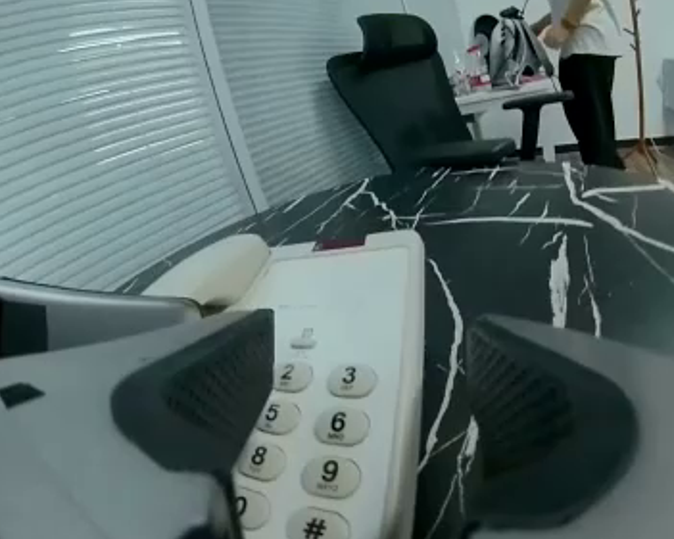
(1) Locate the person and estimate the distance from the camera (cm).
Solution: column 563, row 16, 65.7 cm
